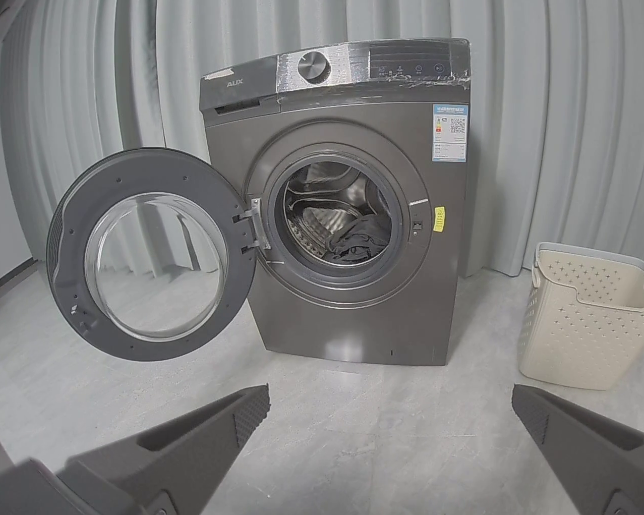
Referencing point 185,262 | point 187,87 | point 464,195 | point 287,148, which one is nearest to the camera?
point 464,195

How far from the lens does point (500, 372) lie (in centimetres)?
62.6

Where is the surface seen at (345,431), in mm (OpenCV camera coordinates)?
(42, 443, 597)

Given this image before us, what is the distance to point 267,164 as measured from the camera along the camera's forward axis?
1.916ft

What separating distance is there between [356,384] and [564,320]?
0.596m

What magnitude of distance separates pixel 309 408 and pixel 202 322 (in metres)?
0.365

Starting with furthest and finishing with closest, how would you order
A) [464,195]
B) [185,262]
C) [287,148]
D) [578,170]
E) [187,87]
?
1. [185,262]
2. [187,87]
3. [578,170]
4. [287,148]
5. [464,195]

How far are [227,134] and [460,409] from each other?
2.938 ft

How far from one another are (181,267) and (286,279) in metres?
1.266

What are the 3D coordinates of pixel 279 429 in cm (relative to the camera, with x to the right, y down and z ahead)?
(-13.2, 45.2, 63.4)

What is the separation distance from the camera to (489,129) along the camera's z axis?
2.671 feet

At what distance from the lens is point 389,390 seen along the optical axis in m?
0.680

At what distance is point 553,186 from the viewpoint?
2.659ft

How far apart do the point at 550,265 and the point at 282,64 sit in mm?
899

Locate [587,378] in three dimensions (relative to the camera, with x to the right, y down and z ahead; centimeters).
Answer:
(71.0, 35.2, 44.5)

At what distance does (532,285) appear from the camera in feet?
1.868

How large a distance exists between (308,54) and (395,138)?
9.43 inches

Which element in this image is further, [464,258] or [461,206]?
[464,258]

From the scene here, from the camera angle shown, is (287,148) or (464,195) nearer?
(464,195)

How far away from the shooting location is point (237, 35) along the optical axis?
916 millimetres

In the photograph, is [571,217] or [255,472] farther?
[571,217]

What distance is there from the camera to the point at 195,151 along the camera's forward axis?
1239 millimetres

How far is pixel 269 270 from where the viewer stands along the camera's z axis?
71.6 centimetres
